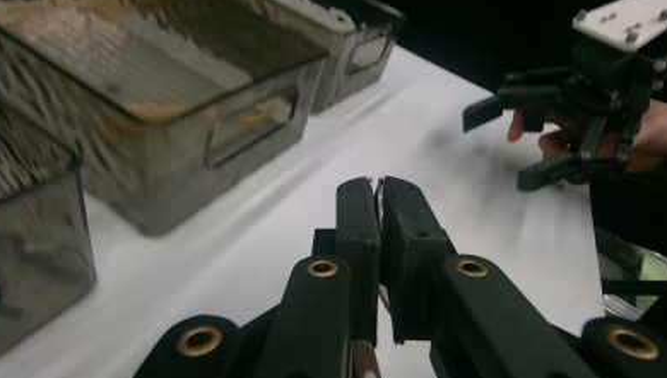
farther item, the surface at [318, 38] vs the surface at [146, 320]: The surface at [318, 38]
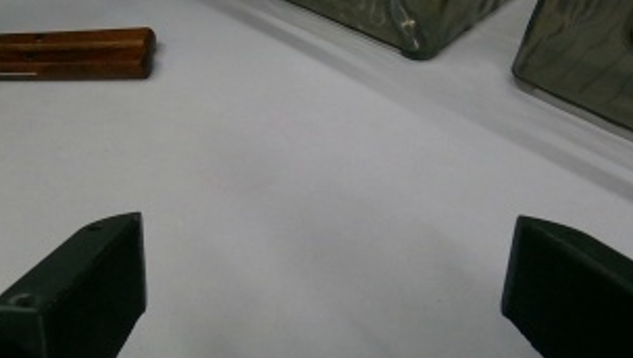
farther item, the surface at [163, 136] vs the surface at [140, 290]: The surface at [163, 136]
